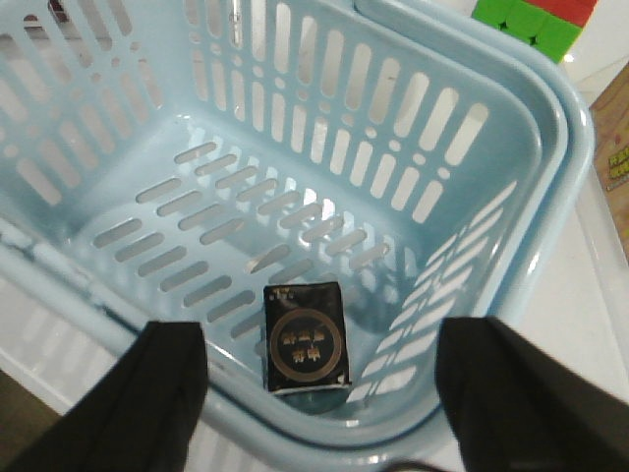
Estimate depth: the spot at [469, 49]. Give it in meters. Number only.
0.251
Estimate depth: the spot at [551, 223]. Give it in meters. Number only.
0.204
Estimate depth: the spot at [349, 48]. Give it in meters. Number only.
0.292
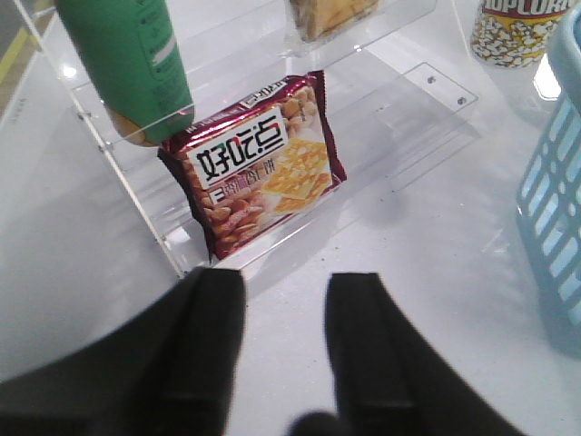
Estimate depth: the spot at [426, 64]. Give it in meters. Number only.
0.551
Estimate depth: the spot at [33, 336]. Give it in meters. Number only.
0.376
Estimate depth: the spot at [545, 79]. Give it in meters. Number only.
0.522
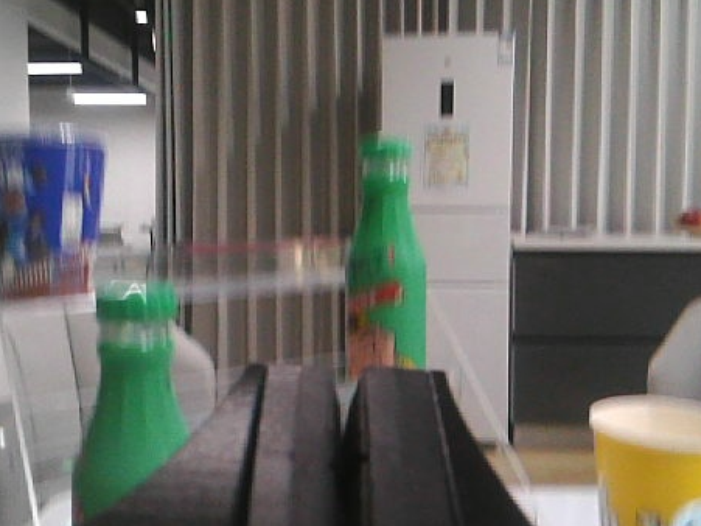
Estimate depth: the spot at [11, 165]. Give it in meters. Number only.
0.477
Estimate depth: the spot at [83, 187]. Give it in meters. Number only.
0.497
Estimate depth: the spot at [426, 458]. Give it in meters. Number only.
0.091
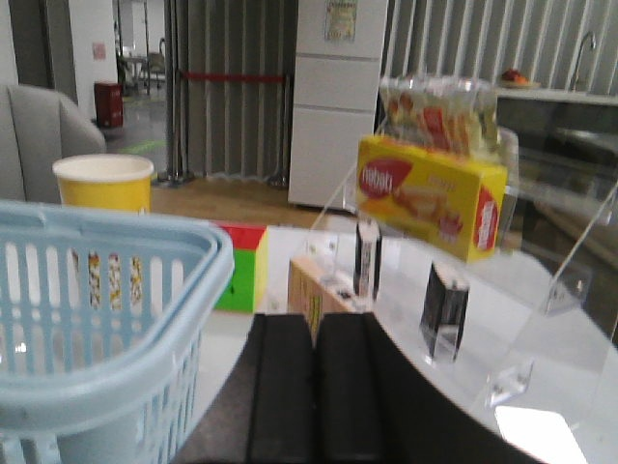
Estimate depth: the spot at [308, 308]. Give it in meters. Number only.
0.579
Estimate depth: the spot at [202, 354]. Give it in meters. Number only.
0.556
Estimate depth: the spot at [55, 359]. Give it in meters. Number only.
0.456
